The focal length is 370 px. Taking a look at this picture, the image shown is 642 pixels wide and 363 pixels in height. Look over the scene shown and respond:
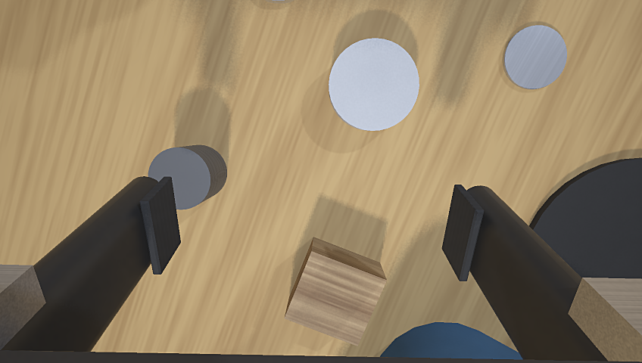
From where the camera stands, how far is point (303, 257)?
0.168m

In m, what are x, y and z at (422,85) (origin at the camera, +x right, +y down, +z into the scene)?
(0.043, -0.041, 0.156)

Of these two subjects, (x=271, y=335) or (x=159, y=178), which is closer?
(x=159, y=178)

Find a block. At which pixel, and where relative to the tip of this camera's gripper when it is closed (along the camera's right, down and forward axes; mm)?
[335, 292], offset (8, 35, 36)

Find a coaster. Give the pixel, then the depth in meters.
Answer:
[597,221], 0.159 meters

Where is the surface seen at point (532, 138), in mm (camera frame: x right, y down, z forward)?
(92, -19, 158)

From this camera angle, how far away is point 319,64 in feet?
0.510

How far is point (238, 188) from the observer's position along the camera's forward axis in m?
0.164

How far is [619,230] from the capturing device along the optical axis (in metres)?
0.159

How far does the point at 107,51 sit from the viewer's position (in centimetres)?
15.6

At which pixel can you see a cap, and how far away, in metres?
(373,85), 0.143 metres

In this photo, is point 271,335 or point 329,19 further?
point 271,335

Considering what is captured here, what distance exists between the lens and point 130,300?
17.2 centimetres

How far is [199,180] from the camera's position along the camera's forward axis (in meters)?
0.139

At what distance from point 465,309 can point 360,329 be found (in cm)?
5.4

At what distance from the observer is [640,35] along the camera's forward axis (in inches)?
5.96

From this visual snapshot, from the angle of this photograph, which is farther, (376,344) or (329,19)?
(376,344)

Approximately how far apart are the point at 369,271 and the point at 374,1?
4.39 inches

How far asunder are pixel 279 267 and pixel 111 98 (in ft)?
0.345

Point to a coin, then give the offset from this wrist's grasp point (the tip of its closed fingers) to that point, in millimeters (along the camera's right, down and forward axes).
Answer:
(534, 57), offset (91, -62, 39)

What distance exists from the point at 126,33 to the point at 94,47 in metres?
0.015
